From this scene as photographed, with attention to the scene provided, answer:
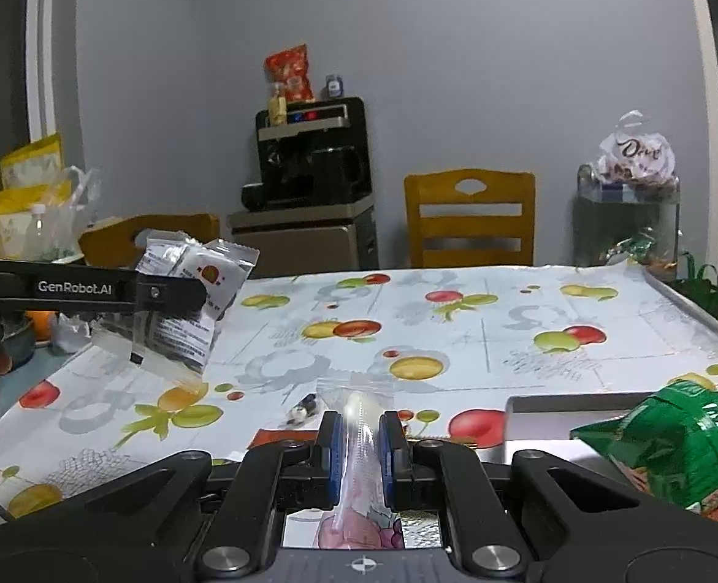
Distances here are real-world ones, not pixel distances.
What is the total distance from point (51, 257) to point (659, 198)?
1.639 m

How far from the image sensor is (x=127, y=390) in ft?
1.526

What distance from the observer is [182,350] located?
23.9 cm

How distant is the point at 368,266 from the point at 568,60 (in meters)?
1.031

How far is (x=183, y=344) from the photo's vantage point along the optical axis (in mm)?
239

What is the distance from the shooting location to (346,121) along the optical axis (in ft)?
4.879

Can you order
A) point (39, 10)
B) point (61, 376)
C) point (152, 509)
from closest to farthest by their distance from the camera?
point (152, 509) < point (61, 376) < point (39, 10)

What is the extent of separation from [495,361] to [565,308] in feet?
0.607

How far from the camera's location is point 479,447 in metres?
0.320

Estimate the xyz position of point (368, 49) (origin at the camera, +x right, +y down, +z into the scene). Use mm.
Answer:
(34, -876, 1491)

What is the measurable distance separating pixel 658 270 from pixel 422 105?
975 millimetres

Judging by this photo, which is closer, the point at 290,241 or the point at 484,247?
the point at 290,241

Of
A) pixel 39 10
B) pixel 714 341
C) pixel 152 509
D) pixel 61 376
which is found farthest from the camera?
pixel 39 10

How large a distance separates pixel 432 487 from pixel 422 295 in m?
0.607

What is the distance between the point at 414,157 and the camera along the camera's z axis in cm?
156.3

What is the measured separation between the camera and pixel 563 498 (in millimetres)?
66

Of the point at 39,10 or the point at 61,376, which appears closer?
the point at 61,376

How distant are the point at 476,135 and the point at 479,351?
3.976 ft

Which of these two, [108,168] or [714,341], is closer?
[714,341]

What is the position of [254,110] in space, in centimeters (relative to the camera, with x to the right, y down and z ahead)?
(-40.6, -70.5, 164.7)

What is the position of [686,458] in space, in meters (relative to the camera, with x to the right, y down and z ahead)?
(0.167, 0.083, 0.177)

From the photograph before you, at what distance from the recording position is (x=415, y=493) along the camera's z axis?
8.7cm

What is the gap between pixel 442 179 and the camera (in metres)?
1.445
